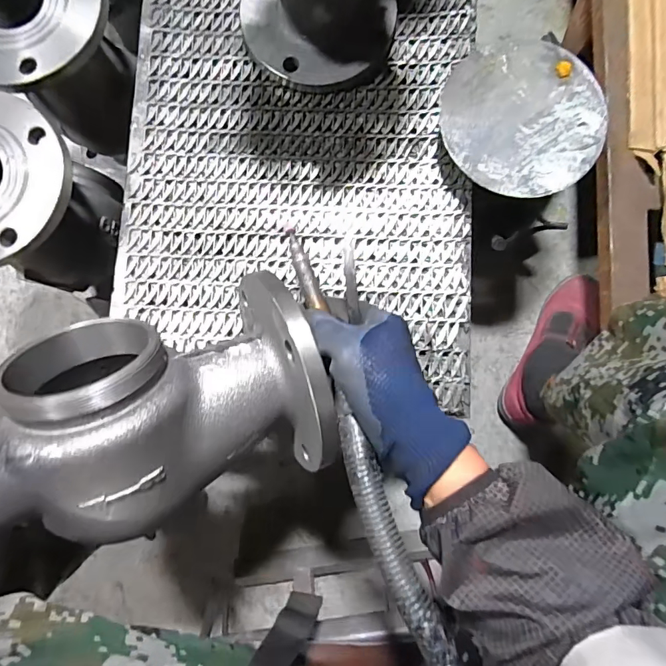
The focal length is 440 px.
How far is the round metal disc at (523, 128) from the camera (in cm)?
44.6
